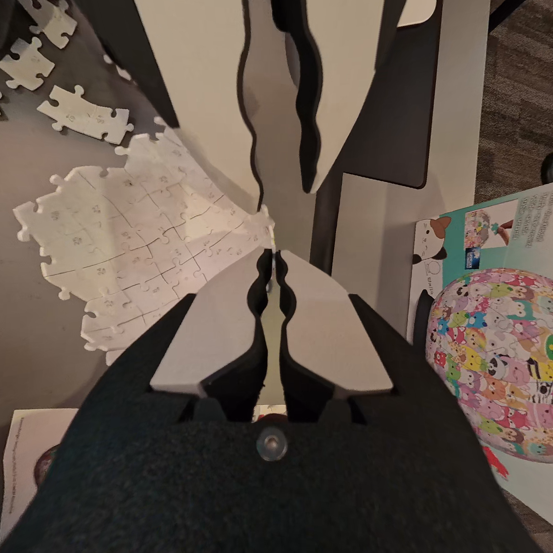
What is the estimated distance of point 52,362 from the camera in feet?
0.603

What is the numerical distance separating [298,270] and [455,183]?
26.0cm

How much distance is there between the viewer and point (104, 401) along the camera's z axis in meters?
0.060

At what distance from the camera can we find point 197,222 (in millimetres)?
182

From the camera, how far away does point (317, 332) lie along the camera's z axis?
79mm

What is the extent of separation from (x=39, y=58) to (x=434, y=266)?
0.357 m

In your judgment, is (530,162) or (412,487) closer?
(412,487)

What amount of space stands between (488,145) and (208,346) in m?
1.577

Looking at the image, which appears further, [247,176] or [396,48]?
[396,48]

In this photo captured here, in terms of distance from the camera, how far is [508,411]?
0.160 metres

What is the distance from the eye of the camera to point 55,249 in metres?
0.137

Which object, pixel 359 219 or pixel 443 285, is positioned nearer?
pixel 443 285

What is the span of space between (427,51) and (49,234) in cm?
37.7

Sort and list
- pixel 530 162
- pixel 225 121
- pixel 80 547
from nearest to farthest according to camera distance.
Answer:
pixel 80 547
pixel 225 121
pixel 530 162

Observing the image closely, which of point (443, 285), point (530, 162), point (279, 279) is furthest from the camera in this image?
point (530, 162)

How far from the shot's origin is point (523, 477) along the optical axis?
0.149 m

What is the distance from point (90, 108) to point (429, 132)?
0.314 meters

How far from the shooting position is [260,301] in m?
0.100

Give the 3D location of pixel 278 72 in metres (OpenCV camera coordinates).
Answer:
(0.002, -0.187, 0.223)

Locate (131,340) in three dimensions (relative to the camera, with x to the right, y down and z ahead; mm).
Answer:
(-91, 40, 154)

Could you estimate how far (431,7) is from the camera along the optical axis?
254mm

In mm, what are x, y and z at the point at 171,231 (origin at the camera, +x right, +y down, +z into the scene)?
(-78, -34, 181)

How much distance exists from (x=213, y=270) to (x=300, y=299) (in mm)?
114
